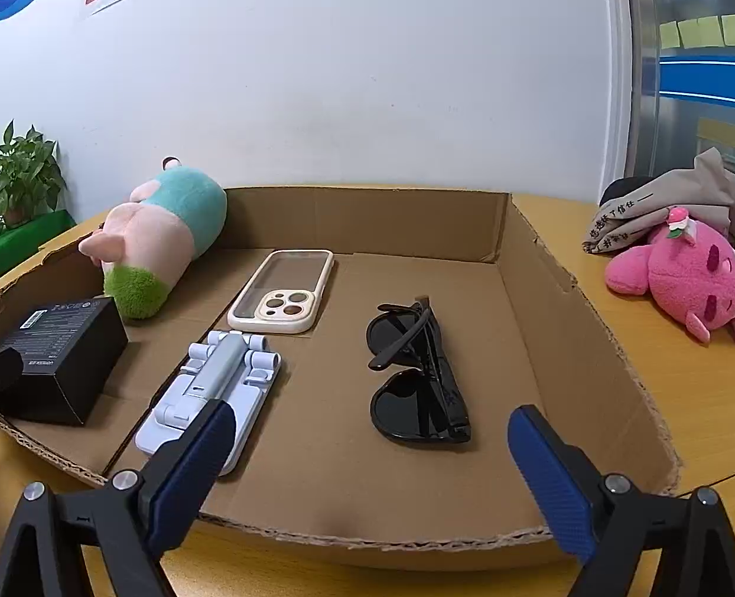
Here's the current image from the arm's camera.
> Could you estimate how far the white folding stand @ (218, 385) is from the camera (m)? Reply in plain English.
The distance from the camera to the white folding stand @ (218, 385) comes out to 0.20 m.
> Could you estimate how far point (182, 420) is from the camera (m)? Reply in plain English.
The distance from the camera to point (182, 420) comes out to 0.17 m.
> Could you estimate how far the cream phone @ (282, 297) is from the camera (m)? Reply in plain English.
The distance from the camera to the cream phone @ (282, 297) comes out to 0.31 m.
